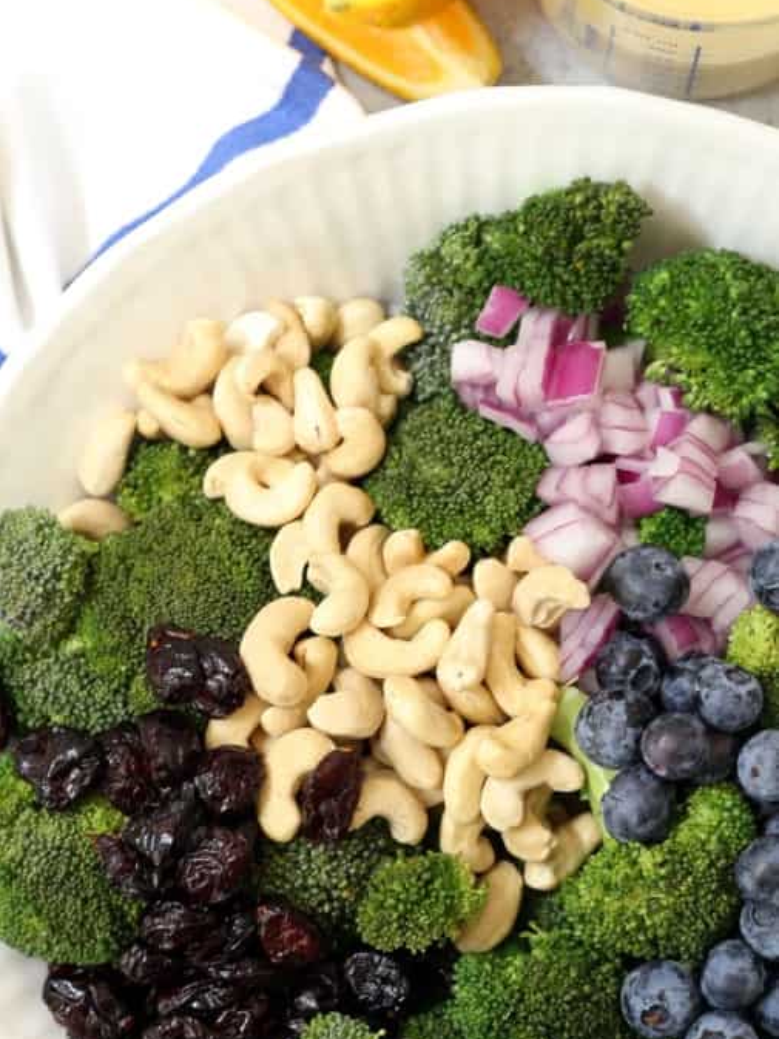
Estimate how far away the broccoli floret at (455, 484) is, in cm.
58.9
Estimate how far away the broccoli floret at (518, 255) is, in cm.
58.4
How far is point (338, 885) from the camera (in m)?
0.582
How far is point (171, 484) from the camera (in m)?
0.597
